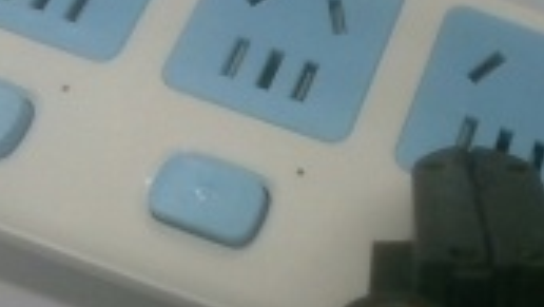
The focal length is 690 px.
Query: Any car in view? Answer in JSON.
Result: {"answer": false}
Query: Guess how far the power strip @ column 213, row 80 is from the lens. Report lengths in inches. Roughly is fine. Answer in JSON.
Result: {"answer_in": 5}
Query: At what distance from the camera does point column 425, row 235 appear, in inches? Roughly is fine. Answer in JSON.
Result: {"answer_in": 3}
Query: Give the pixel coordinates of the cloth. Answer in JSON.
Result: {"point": null}
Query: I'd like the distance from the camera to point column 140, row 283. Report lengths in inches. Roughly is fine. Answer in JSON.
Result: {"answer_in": 4}
